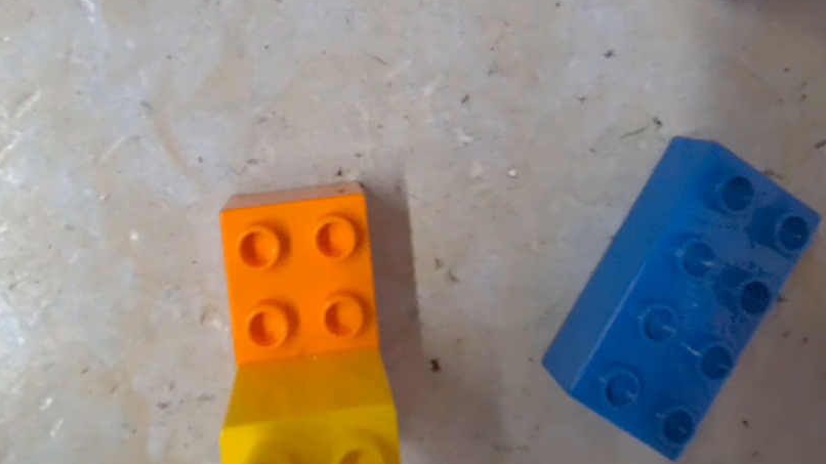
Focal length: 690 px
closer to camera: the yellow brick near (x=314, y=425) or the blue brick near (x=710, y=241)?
yellow brick

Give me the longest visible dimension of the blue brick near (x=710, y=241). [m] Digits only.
0.063

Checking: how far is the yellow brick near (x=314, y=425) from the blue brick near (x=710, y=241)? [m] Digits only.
0.099

